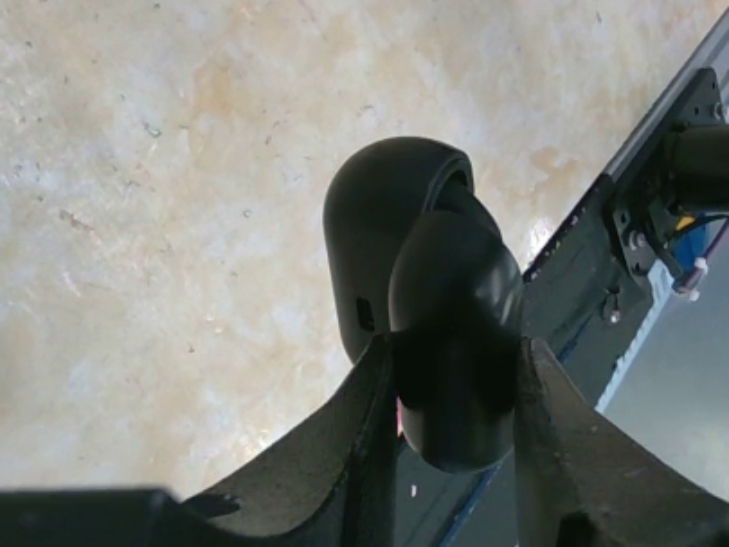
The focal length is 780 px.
1. What's the distance from my viewpoint to the point at (677, 243)?
1. 112.5 cm
2. 55.0 cm
2.
2. From where this photo was taken, how far away is the point at (265, 308)?
1. 30.4 cm
2. 207.0 cm
3. 109.2 cm
4. 57.6 cm
1.
3. Depth order question: does the point at (89, 339) come after the point at (602, 56) going away from the camera?
1. No
2. Yes
1.
4. Where along the depth axis is the point at (348, 436), counting from the camera?
1. 9.9 cm
2. 18.3 cm
1.
5. Quick one: how much further out is the point at (218, 436) than the point at (261, 474)?
1. 12.2 cm
2. 34.9 cm
3. 20.6 cm
4. 7.2 cm
3.
6. Can you estimate how far the point at (265, 308) is from the point at (89, 339)?
1. 1.1 cm
2. 3.7 cm
3. 2.0 cm
4. 6.9 cm
4.
7. Give an estimate of the distance between the point at (348, 436) and the point at (602, 56).
1. 43.3 cm
2. 26.9 cm
1.
